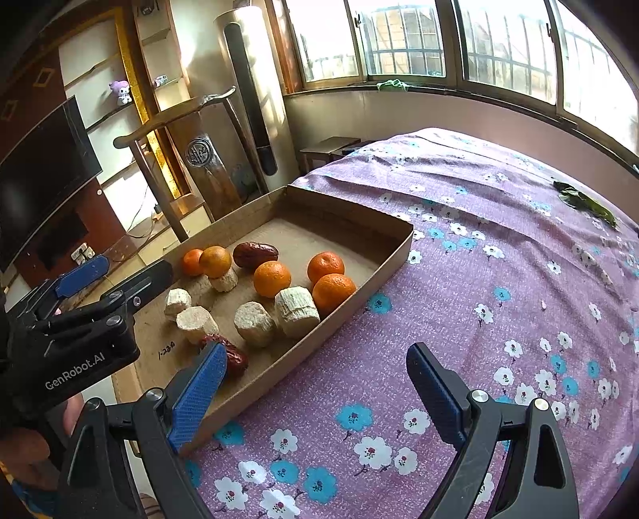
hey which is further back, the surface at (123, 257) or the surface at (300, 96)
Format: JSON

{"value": "surface at (300, 96)"}

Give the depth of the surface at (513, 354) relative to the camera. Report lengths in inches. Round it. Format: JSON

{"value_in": 6}

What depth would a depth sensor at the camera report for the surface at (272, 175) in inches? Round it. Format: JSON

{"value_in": 73}

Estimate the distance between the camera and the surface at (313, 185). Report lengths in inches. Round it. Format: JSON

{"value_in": 15}

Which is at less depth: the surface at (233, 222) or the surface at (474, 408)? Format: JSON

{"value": "surface at (474, 408)"}

